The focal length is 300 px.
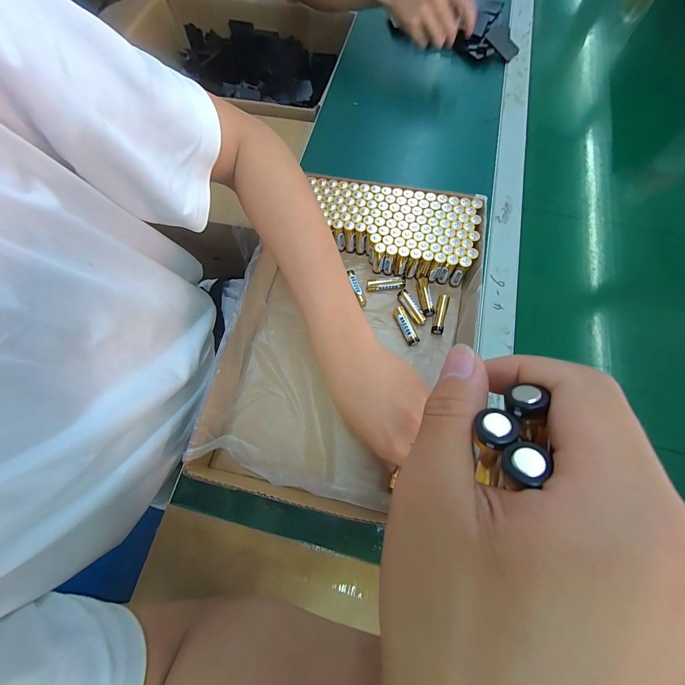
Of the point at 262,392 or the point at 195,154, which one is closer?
the point at 195,154

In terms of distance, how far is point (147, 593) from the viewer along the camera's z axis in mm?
257

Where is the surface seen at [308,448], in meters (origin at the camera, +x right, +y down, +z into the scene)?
(-0.037, 0.114, 0.322)

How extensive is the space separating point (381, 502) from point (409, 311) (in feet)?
0.701

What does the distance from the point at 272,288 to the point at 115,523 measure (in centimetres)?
28.2

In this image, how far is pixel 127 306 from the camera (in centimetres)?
23.9

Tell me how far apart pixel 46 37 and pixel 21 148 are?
0.203 ft

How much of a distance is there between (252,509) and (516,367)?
30.5 cm

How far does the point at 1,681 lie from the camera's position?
148mm

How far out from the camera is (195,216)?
26.5 centimetres

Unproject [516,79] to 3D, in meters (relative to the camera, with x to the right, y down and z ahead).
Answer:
(0.309, -0.467, 0.531)

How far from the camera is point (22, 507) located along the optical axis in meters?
0.179

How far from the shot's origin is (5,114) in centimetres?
15.8

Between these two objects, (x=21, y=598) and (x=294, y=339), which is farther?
(x=294, y=339)

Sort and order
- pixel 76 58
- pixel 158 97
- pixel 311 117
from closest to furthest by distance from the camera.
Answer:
pixel 76 58
pixel 158 97
pixel 311 117

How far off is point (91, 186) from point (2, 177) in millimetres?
53

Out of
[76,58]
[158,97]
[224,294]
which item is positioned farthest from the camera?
[224,294]

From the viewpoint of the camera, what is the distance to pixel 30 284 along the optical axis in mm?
171

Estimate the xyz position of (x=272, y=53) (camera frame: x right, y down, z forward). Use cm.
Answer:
(-17.8, -73.4, 75.8)

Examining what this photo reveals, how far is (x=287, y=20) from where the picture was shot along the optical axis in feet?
2.318

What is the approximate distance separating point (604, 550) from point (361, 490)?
0.260 meters

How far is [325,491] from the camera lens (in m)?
0.296
